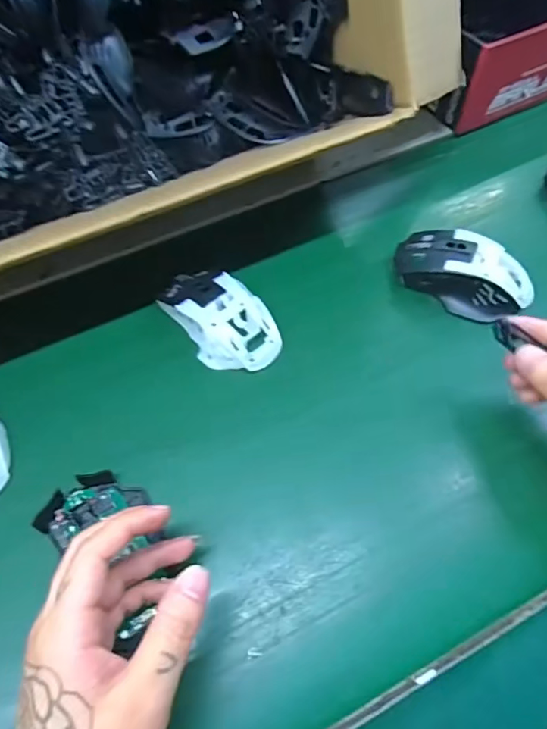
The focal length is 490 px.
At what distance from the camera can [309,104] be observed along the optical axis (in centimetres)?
44.2

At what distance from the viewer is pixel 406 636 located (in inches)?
11.78

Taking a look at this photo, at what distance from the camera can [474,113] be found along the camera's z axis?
52.7 centimetres

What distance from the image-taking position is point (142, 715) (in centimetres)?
20.0

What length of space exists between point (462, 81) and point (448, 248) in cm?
21.3

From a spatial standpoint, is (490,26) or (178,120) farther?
(490,26)

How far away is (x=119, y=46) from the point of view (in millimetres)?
397

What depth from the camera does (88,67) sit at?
0.392 metres

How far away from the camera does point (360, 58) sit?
400 mm

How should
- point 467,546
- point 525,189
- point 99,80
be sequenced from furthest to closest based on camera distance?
point 525,189, point 99,80, point 467,546

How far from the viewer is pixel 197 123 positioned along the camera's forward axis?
1.409 feet

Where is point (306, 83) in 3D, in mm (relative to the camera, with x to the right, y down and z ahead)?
(29, -248, 440)

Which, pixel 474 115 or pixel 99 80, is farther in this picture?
pixel 474 115

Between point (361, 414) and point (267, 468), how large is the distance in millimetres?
84

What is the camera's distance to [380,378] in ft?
1.288

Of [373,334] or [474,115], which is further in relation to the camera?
[474,115]

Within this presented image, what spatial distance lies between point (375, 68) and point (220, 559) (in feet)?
1.256

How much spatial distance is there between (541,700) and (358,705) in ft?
0.354

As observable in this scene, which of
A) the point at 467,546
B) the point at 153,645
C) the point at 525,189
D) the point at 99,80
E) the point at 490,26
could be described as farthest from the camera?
the point at 490,26

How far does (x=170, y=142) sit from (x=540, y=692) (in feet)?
1.530

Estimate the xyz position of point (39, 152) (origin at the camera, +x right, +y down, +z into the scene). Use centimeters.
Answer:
(-17.6, -15.8, 36.9)

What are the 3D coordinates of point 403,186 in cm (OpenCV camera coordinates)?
(13.9, -19.1, 53.2)

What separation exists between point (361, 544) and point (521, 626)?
0.107 meters
